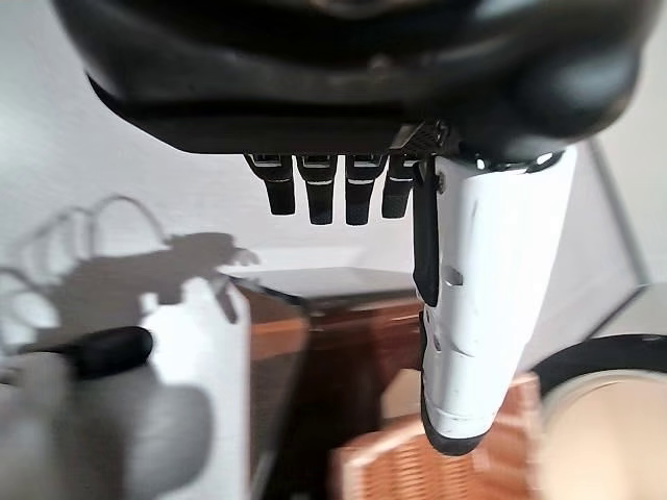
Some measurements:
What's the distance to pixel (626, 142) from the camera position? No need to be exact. 47 in.
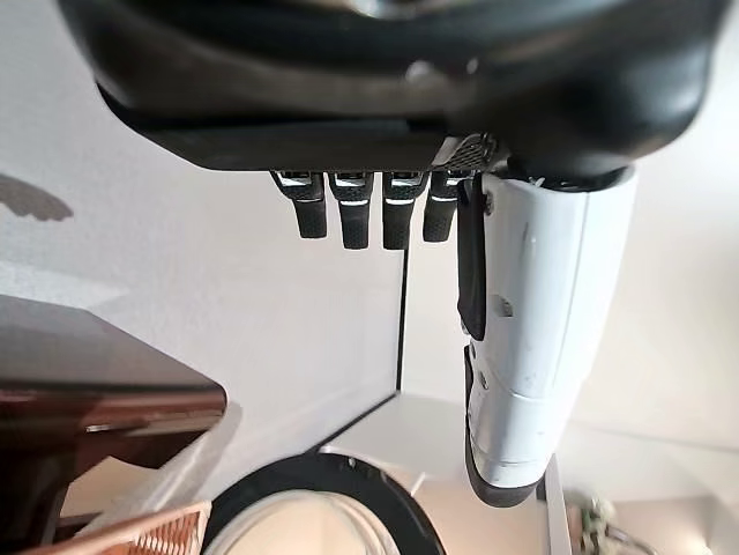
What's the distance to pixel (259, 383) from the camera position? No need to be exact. 37 in.
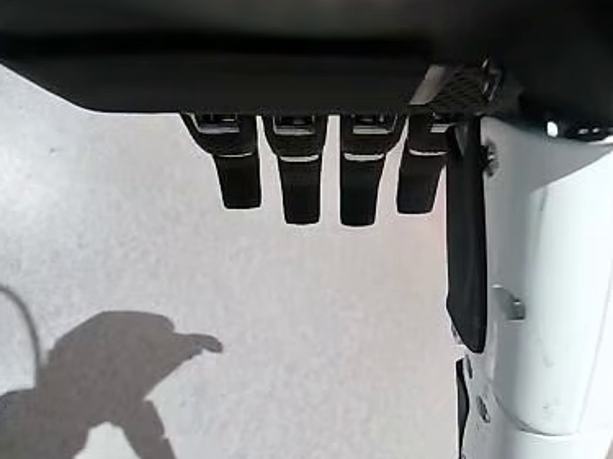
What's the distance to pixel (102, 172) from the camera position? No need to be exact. 21 in.
